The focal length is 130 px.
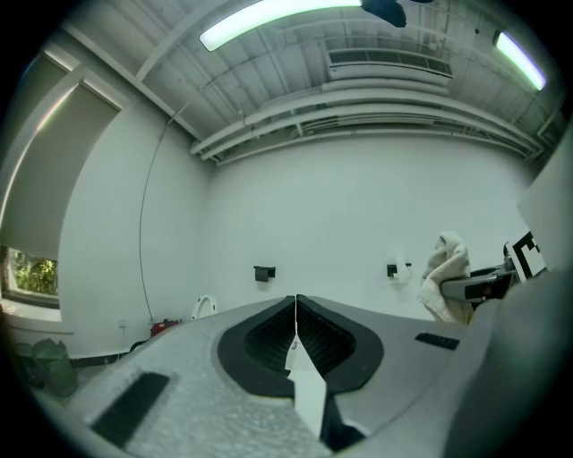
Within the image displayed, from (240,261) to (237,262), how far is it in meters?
0.036

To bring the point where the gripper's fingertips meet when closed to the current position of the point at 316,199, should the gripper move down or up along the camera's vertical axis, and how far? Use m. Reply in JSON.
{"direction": "up", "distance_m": 0.324}

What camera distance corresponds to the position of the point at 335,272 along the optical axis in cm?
104.8

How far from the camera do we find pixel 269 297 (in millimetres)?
1164

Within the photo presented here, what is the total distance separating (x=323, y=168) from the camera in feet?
4.281

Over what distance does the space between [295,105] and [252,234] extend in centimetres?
135.6

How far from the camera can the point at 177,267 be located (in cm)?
128.6

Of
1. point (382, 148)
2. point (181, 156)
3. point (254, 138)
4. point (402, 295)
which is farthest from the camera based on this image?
point (254, 138)

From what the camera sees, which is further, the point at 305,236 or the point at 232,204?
the point at 232,204

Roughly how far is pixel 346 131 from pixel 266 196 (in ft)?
3.704

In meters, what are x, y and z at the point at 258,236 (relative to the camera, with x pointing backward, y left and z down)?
(-1.347, 0.324, 0.082)

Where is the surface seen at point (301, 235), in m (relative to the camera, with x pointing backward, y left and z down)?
(-1.211, -0.099, 0.065)

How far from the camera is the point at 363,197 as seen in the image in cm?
111.7

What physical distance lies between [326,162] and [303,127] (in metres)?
0.510

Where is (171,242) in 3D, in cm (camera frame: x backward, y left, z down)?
(-125.7, 136.3, 16.5)

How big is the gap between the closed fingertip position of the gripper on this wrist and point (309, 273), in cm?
106.6

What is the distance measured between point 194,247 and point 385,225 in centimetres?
212.2

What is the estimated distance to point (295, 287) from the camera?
1.120 m

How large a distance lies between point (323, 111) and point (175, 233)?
2084 mm

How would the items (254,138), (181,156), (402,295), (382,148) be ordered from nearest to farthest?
(402,295) → (382,148) → (181,156) → (254,138)

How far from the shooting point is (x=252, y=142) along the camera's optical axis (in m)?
1.798

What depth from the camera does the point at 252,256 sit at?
1319 mm

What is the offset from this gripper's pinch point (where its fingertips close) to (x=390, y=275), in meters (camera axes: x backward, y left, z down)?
(-0.765, -0.768, 0.315)

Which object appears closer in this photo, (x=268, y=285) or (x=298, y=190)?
(x=268, y=285)

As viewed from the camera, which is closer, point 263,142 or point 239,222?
point 239,222

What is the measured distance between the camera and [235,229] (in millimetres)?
1465

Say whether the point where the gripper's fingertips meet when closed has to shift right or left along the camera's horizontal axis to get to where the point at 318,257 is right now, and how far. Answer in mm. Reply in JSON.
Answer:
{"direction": "right", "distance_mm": 229}
